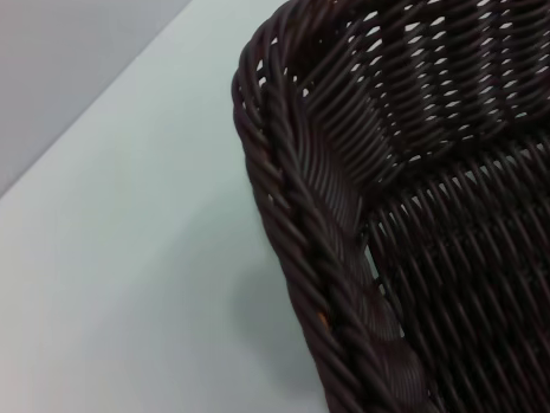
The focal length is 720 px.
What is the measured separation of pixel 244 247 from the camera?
37.3 cm

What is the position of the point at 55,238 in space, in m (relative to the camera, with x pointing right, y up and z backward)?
(-0.121, -0.018, -0.393)

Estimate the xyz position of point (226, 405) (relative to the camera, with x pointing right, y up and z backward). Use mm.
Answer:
(-23, -95, -348)

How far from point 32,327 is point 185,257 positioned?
0.290 feet

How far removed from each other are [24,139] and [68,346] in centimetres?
11.5

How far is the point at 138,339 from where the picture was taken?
0.366 m

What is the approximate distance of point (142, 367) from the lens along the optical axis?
360mm

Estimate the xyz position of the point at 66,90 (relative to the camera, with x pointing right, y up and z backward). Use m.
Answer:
(-0.115, 0.064, -0.393)

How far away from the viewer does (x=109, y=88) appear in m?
0.417

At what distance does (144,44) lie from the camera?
0.419 metres

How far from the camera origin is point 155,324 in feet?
1.204

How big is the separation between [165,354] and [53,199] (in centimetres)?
11.2

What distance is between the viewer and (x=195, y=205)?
1.261 ft

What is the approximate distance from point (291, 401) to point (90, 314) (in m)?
0.114

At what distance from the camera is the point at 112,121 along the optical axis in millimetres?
410

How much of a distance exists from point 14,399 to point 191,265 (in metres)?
0.111

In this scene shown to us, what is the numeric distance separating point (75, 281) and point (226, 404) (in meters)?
0.106

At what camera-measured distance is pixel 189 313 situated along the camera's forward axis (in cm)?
36.6
